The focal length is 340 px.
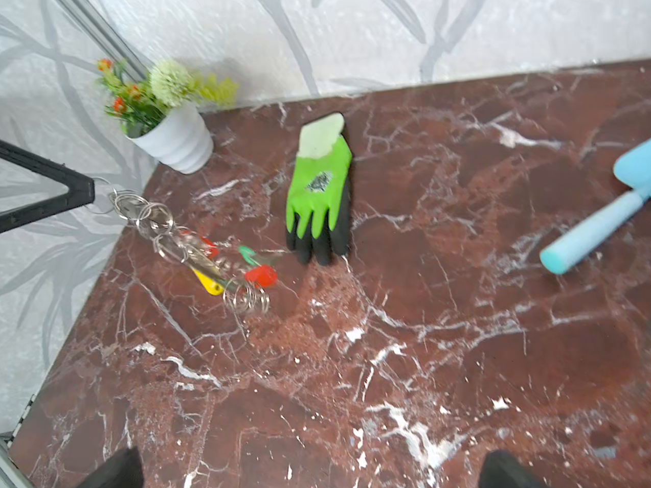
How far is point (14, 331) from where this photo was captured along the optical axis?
2.007 feet

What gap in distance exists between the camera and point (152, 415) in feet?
1.509

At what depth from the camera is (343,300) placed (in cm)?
43.1

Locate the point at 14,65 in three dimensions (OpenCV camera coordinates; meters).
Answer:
(-0.541, -0.288, 0.586)

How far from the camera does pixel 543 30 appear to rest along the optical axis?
0.462 metres

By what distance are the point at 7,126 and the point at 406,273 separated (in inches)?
27.96

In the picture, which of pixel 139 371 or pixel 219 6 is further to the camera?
pixel 219 6

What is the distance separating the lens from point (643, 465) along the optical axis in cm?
27.1

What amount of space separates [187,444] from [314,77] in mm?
582

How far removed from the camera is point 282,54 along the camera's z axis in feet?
2.028

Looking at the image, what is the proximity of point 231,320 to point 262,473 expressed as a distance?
0.625ft

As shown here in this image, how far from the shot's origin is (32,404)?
56.8 centimetres

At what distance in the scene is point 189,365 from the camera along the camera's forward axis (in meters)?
0.474

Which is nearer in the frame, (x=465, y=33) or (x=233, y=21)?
(x=465, y=33)

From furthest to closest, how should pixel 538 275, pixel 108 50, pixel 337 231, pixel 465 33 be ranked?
pixel 108 50
pixel 465 33
pixel 337 231
pixel 538 275

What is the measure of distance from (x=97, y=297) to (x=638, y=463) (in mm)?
767

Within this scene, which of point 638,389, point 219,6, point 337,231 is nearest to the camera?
point 638,389

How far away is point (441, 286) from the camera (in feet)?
1.288

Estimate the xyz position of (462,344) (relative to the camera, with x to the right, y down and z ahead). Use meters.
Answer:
(0.139, 0.098, 0.357)

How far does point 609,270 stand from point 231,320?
43.4 cm

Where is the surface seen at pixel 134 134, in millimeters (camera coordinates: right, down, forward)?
(-338, -178, 600)

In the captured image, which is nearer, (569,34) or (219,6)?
(569,34)

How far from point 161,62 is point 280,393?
500 millimetres
